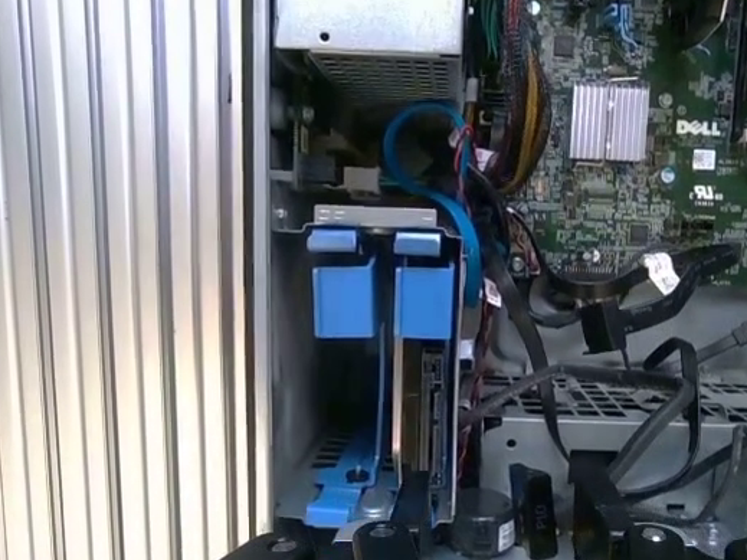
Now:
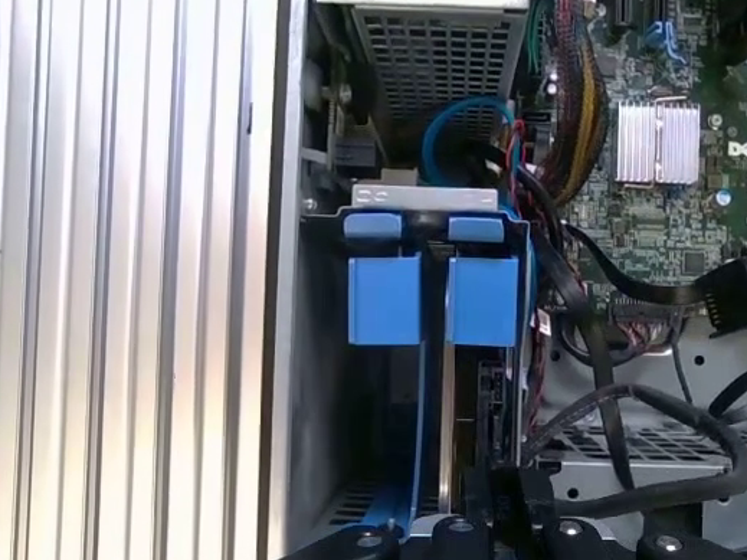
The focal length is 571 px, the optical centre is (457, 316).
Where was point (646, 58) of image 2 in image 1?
[604, 37]
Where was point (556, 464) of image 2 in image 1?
[497, 419]
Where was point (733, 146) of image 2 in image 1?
[681, 124]
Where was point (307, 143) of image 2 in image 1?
[274, 163]
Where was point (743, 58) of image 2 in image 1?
[691, 44]
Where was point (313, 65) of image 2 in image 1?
[276, 91]
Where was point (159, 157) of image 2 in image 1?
[146, 129]
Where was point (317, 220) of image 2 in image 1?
[285, 233]
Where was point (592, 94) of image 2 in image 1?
[535, 97]
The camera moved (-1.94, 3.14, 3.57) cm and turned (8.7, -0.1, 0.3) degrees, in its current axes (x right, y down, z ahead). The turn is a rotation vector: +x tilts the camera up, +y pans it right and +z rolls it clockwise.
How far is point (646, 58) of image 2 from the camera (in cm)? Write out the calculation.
Match in image 1: (604, 37)
Lens distortion: small
With the camera's turn undone = (604, 37) rotated by (-8.7, 0.1, -0.3) degrees = (595, 137)
Shift in y = 137 - 58 = 79 px
Pixels from centre = 137 - 316 = -179 px
Depth = (focal length × move down - pixels from centre × move ahead) / shift = (571 × 3.14 - (-179) × 3.57) / 79 = (1792.94 - (-639.03)) / 79 = 2431.97 / 79 = 30.8 cm
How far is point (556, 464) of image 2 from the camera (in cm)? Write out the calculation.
Match in image 1: (497, 419)
Lens distortion: small
With the camera's turn undone = (497, 419) rotated by (-8.7, 0.1, -0.3) degrees = (500, 512)
Shift in x = 500 - 556 = -56 px
Pixels from centre = 500 - 457 = 43 px
Depth = (focal length × move right - pixels from centre × move ahead) / shift = (571 × (-1.94) - 43 × 3.57) / (-56) = (-1107.74 - 153.51) / (-56) = -1261.25 / (-56) = 22.5 cm
